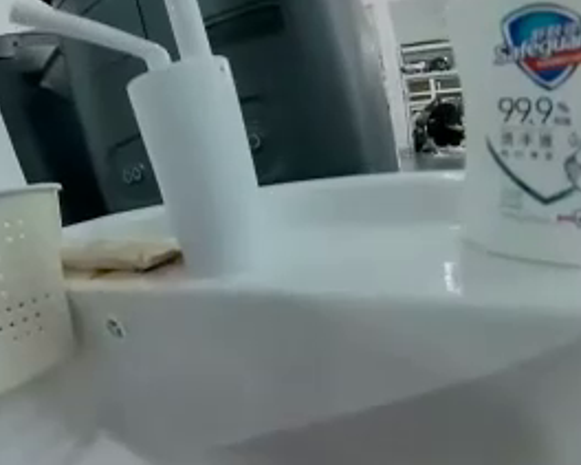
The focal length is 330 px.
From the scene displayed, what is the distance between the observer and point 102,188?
2.054 ft

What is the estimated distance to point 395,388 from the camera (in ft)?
0.444

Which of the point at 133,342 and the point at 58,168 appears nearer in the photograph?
the point at 133,342

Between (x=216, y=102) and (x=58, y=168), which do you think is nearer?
(x=216, y=102)

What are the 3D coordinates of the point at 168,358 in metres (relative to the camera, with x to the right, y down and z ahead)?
(-0.080, 0.080, 0.196)

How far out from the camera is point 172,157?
167 millimetres

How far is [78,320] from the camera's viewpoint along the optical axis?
0.229 m

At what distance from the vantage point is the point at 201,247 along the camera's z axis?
0.181m

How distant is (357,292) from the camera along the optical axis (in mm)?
140

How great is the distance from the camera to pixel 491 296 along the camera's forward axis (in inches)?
4.67

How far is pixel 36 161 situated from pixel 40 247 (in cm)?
75.4

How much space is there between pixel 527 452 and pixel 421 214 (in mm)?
134

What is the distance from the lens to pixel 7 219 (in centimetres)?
17.9

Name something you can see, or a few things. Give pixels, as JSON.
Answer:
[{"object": "soap bottle", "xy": [540, 102]}]

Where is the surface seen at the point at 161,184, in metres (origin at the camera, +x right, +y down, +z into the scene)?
(-0.070, -0.029, 0.180)

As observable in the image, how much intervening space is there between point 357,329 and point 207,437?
0.459 feet

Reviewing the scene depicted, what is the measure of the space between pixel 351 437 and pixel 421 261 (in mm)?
95

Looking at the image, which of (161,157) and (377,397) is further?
(161,157)
